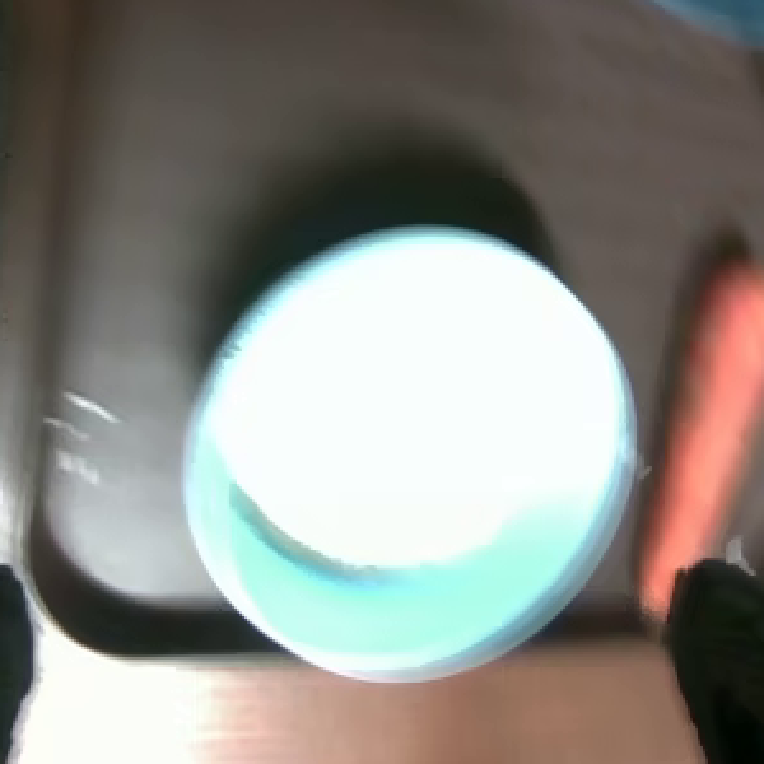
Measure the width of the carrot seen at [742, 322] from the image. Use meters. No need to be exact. 0.03
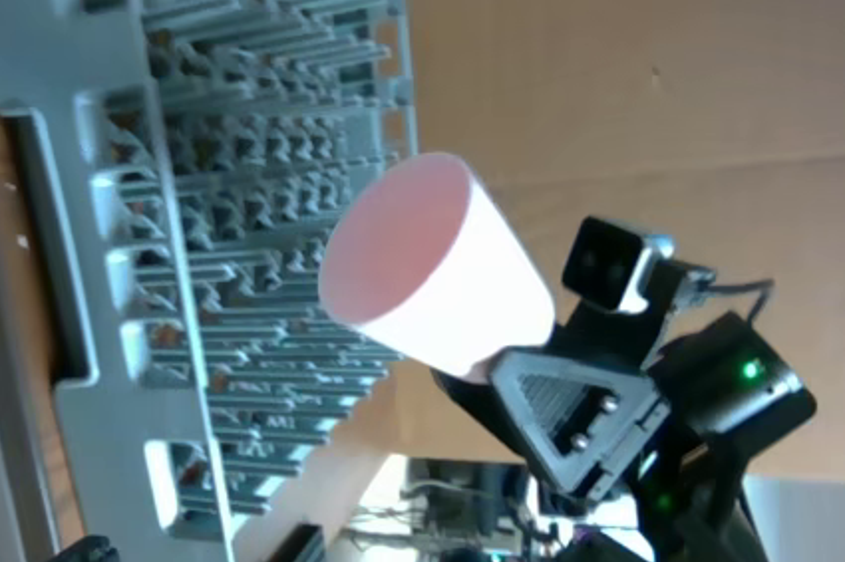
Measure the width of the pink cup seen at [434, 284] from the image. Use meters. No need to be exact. 0.07
